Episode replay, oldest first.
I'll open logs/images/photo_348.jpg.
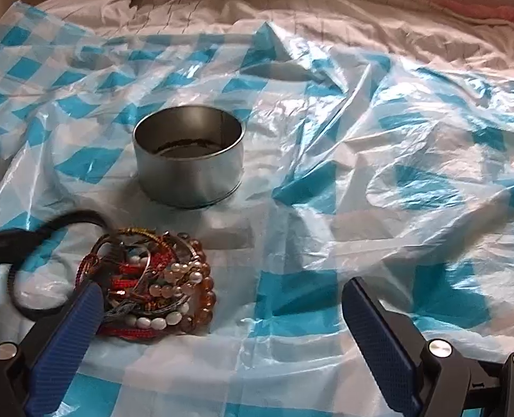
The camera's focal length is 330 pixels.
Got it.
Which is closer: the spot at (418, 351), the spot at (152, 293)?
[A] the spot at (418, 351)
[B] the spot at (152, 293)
[A]
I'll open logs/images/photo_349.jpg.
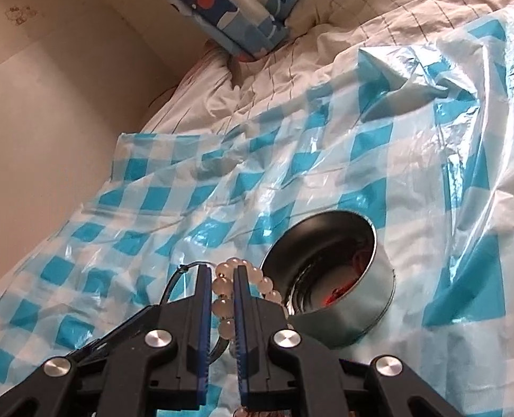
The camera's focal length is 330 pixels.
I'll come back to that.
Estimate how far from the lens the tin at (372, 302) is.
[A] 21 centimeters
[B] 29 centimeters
[A]
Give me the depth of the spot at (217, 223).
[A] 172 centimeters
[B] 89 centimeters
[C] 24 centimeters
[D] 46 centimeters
[D]
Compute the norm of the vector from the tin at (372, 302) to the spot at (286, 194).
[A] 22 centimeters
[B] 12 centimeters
[A]
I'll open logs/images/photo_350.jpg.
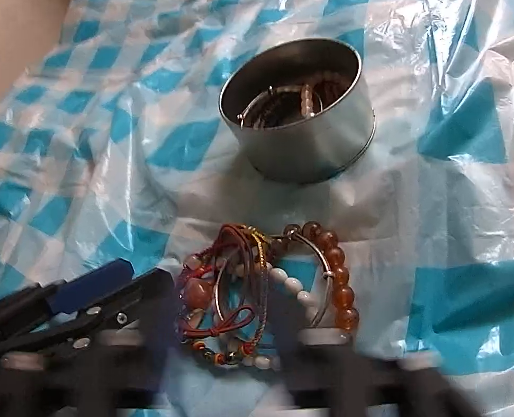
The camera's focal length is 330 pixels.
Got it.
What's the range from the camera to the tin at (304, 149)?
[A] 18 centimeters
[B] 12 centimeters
[A]
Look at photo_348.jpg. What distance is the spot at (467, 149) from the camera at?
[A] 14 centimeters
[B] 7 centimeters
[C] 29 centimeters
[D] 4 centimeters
[C]
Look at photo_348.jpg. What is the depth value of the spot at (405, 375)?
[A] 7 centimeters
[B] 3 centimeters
[A]
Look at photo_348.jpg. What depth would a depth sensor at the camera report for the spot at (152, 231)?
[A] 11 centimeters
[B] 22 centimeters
[B]
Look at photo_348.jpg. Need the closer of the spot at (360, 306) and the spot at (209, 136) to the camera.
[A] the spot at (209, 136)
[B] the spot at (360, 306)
[B]
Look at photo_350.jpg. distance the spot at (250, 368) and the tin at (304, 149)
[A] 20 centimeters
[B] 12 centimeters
[B]
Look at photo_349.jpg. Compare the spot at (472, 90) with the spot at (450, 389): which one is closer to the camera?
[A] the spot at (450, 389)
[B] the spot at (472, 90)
[A]
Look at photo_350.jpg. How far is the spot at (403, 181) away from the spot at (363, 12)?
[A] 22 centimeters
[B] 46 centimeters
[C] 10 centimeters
[A]
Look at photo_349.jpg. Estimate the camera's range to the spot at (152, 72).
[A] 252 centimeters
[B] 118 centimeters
[B]
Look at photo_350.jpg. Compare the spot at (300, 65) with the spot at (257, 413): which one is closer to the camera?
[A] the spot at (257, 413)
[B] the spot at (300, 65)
[A]
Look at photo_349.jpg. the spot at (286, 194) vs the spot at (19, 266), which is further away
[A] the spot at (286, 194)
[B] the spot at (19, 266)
[B]
